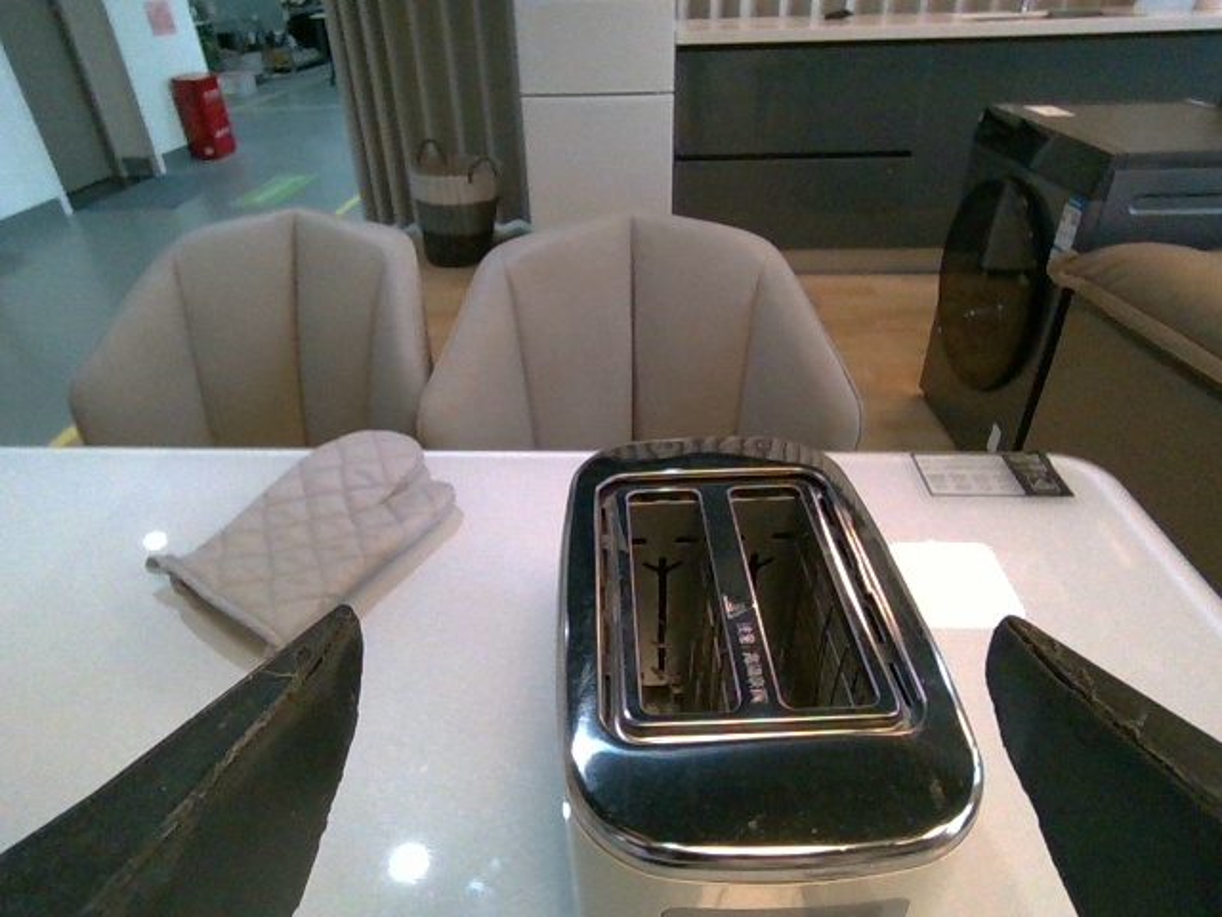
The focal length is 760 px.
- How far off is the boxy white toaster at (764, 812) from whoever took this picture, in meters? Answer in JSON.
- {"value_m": 0.250}
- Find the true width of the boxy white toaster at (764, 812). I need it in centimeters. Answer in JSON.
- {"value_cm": 15.3}
